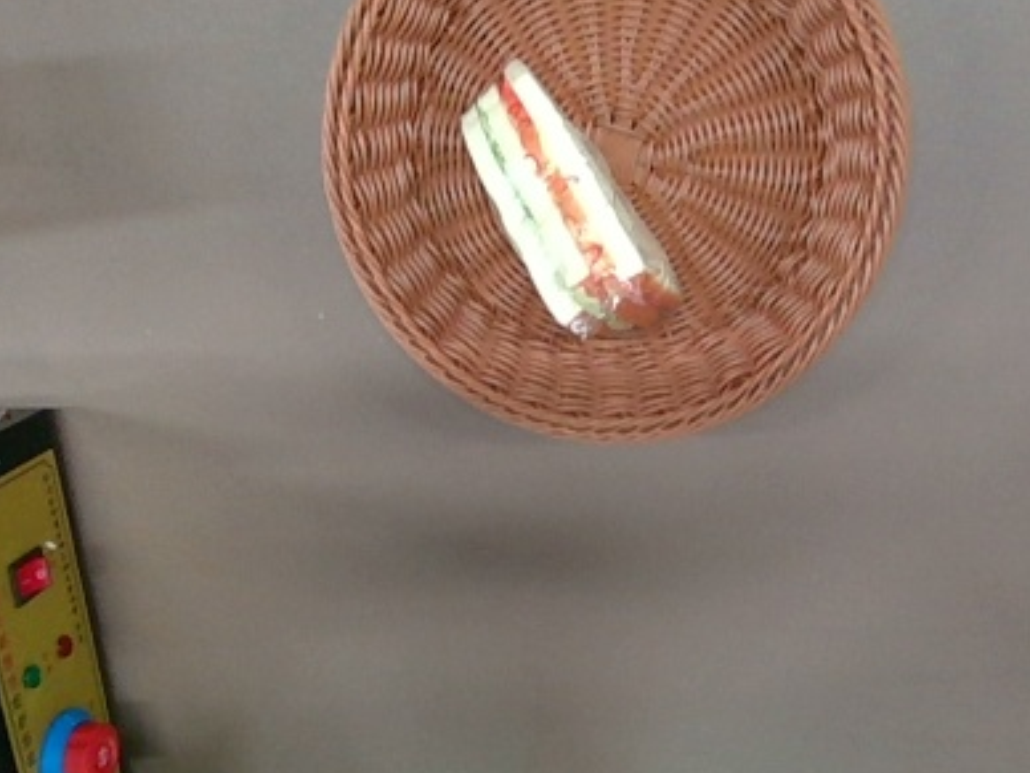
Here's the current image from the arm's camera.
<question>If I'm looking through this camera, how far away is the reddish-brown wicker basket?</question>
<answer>~53.6 centimeters</answer>
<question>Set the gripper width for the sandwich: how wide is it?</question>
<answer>~5.6 centimeters</answer>
